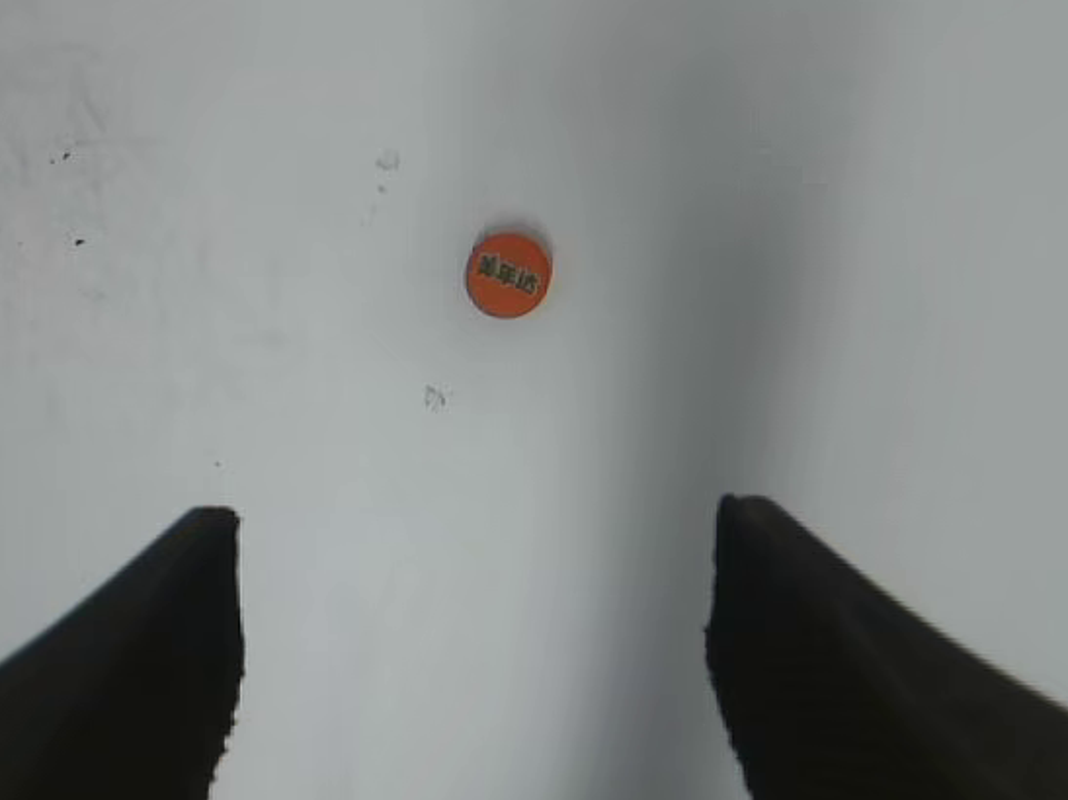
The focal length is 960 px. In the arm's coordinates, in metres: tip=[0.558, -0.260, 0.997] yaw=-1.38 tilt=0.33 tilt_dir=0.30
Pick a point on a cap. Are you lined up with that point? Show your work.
Cap: at (508, 274)
Where the gripper would land: (491, 391)
Gap right in the image ~ 0.006 m
Gap up in the image ~ 0.042 m
Image right, in the arm's axes = (cos(yaw), sin(yaw)) = (cos(-1.38), sin(-1.38)) = (0.190, -0.982)
Image up, in the arm's axes = (-sin(yaw), cos(yaw)) = (0.982, 0.190)
Move = gap right * image right + gap up * image up = 0.006 * (0.190, -0.982) + 0.042 * (0.982, 0.190) = (0.042, 0.002) m
Goal = tip + move = (0.558, -0.260) + (0.042, 0.002) = (0.600, -0.258) m
Distance to move = sqrt(0.042**2 + 0.002**2) = 0.042 m
Lined up (within 0.02 m)? 0.042 >= 0.02, so no
